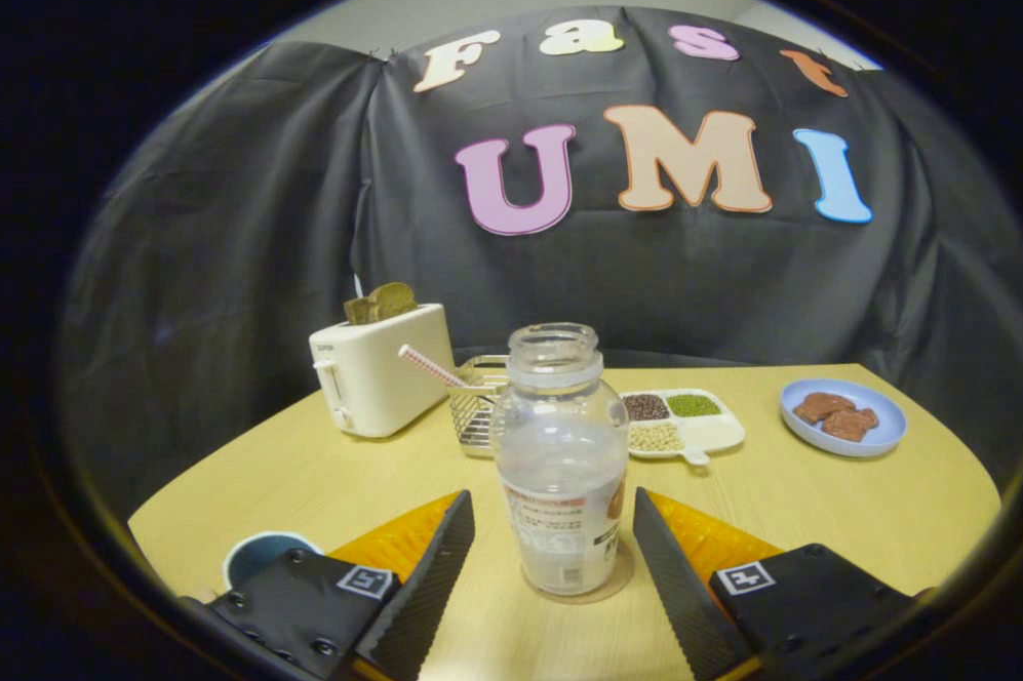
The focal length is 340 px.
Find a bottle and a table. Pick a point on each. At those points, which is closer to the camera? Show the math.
Bottle: pixel (562, 467), depth ≈ 12.1 cm
Table: pixel (821, 508), depth ≈ 20.0 cm
Compare the depths: 12.1 < 20.0
Answer: bottle
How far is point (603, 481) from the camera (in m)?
0.126
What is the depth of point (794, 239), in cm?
52.7
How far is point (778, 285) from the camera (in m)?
0.574
